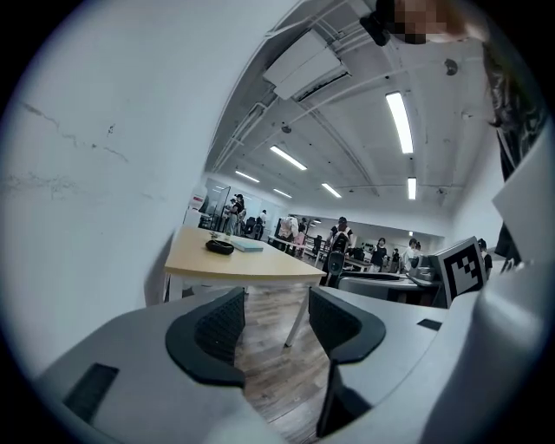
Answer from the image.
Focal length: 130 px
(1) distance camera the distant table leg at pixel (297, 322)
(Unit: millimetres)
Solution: Its depth is about 972 mm.
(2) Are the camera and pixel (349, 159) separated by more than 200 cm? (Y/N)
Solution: Y
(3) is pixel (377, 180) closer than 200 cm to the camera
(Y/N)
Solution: N
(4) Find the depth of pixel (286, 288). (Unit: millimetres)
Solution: Roughly 2314 mm.
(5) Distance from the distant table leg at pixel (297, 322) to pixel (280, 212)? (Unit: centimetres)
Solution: Close to 466.2 cm.
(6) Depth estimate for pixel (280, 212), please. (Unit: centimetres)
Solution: Maybe 544.5 cm.
